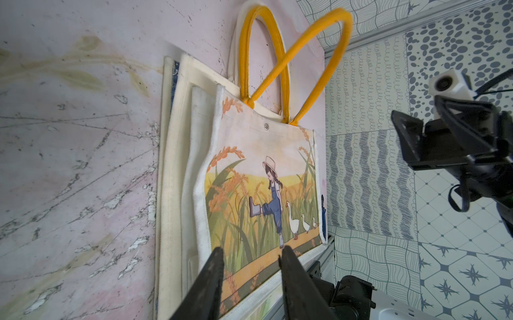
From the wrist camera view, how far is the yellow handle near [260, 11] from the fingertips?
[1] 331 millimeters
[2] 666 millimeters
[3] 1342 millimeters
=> [1]
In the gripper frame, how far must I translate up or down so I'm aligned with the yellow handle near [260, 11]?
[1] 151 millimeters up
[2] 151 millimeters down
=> [1]
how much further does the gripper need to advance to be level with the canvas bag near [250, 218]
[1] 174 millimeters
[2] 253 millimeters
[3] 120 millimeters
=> [3]
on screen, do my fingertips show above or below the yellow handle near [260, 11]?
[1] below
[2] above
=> [1]
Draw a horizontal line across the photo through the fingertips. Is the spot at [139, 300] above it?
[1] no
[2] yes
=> [1]
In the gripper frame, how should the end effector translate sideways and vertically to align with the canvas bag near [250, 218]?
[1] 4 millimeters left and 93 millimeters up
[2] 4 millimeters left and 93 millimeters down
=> [2]
